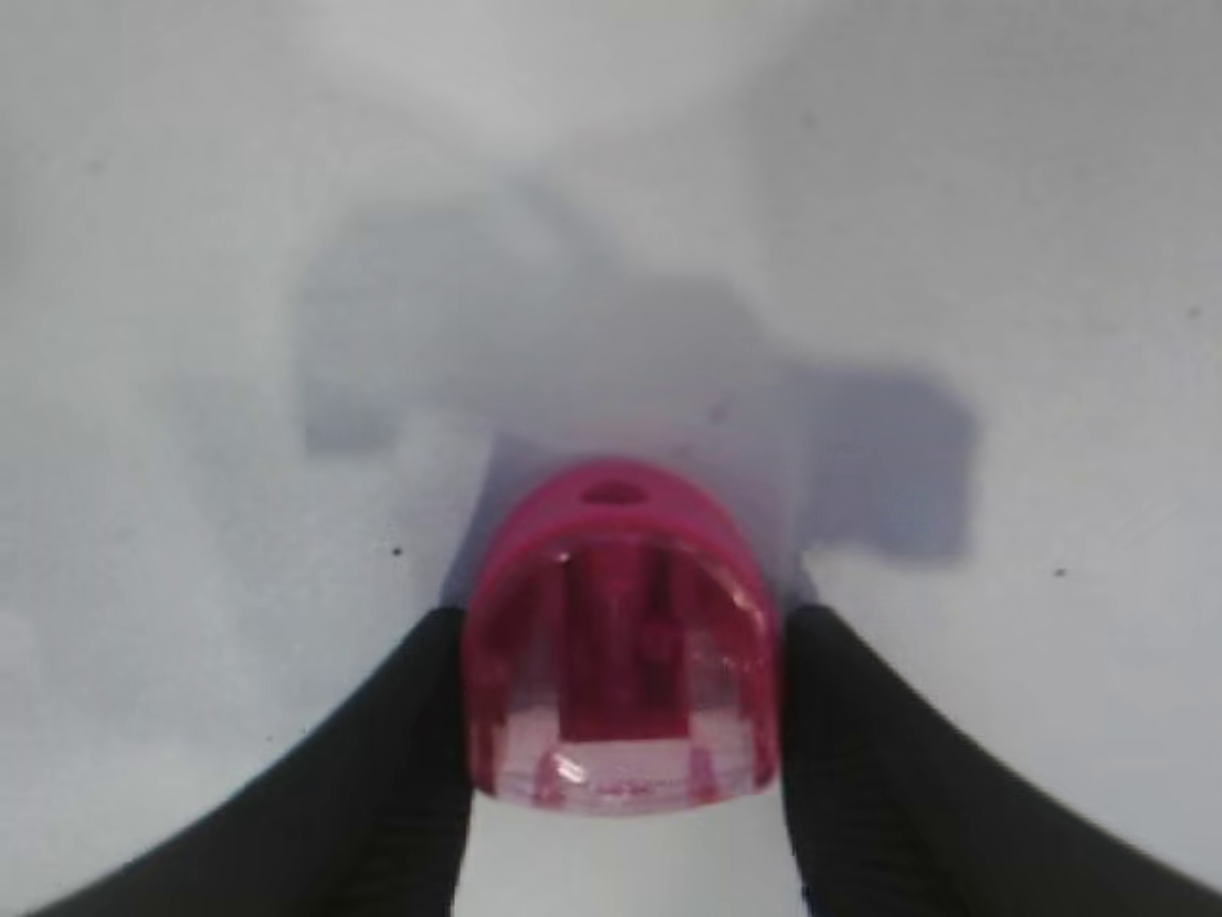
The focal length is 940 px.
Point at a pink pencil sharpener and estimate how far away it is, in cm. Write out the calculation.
Pixel: (621, 639)
Opposite edges: (621, 463), (621, 812)
Span in pixels = 812 − 463 = 349 px
True span ≈ 4.1 cm
Distance = focal length × true span ÷ span in pixels = 940 × 4.1 ÷ 349 = 11.0 cm
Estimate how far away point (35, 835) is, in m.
0.131
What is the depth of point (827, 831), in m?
0.096
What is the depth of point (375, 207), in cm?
10.6
